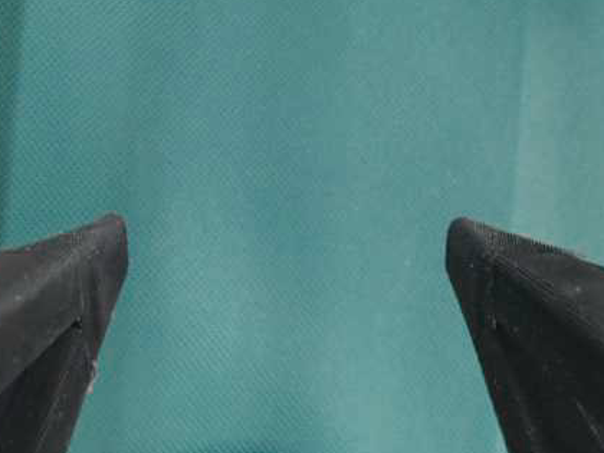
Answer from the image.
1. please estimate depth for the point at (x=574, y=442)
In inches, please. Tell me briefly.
From the lens, the point at (x=574, y=442) is about 5.0 in away.
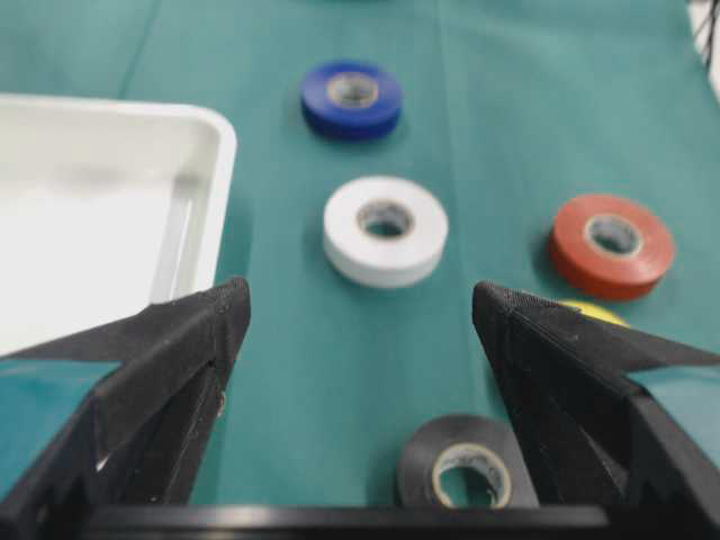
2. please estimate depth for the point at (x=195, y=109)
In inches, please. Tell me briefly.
From the lens, the point at (x=195, y=109) is about 17.8 in away.
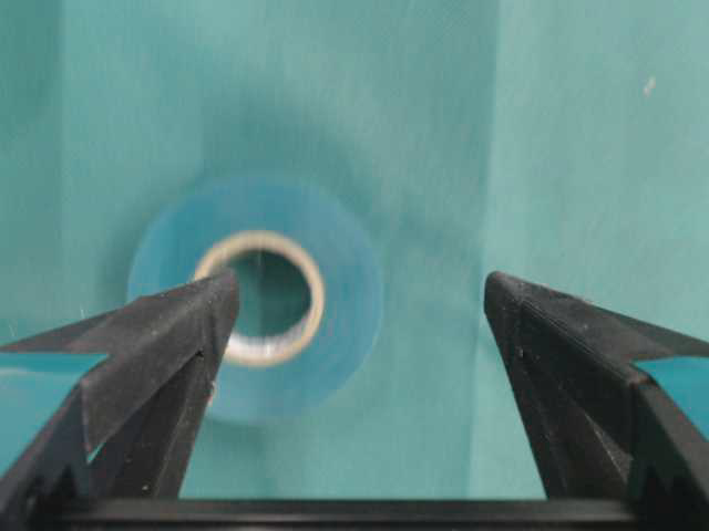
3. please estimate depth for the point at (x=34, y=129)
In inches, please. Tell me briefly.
From the lens, the point at (x=34, y=129) is about 7.9 in away.
